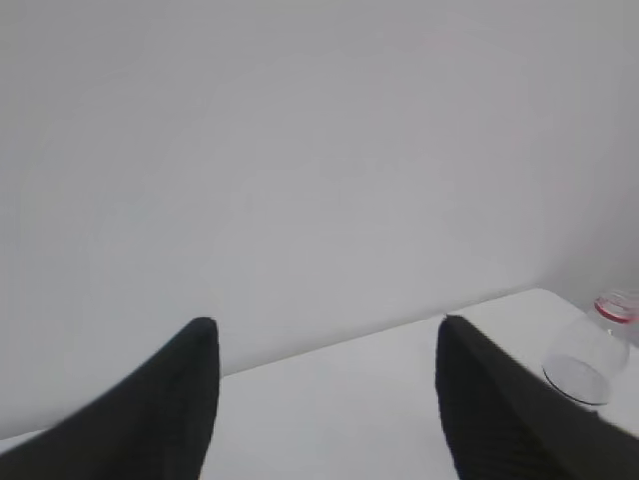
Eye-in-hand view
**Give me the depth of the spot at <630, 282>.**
102.4 cm.

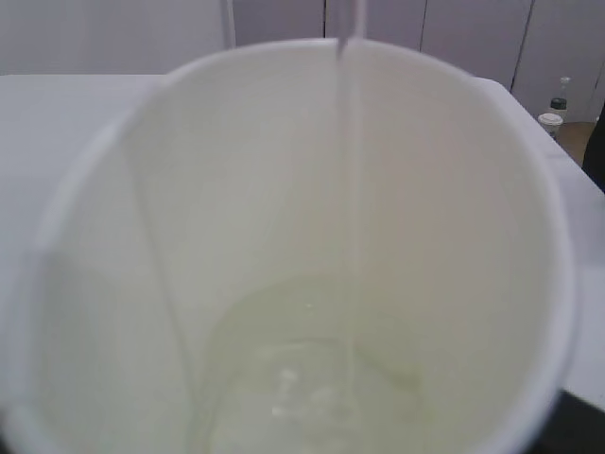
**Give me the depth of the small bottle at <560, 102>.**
186.6 cm.

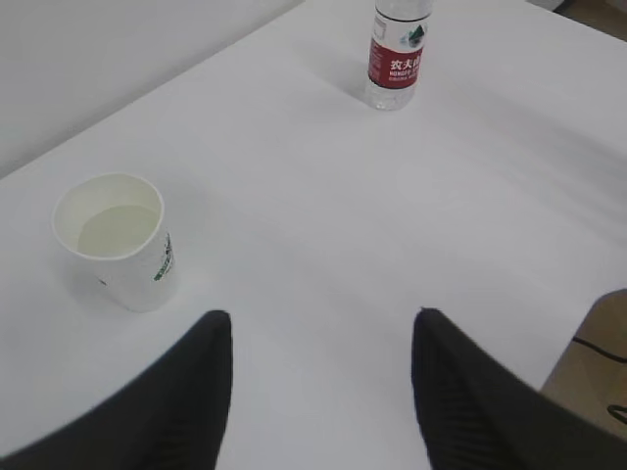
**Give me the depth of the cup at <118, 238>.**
41.7 cm.

